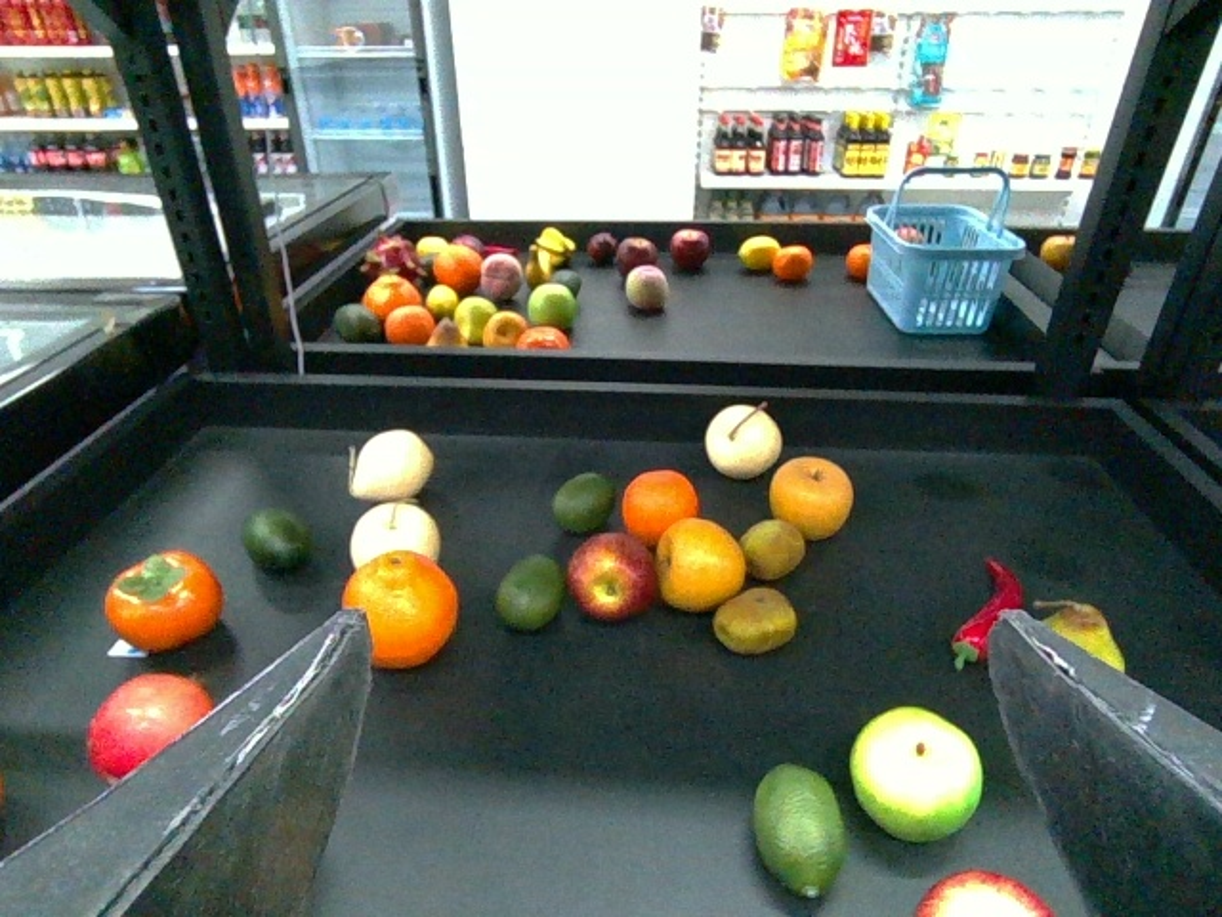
For the red apple located at (x=611, y=575), the width is three inches.
The likeliest lemon located at (x=701, y=562) lies at a distance from the red apple located at (x=611, y=575) of about three inches.
The distance from the camera to the orange located at (x=659, y=505) comes out to thirty inches.
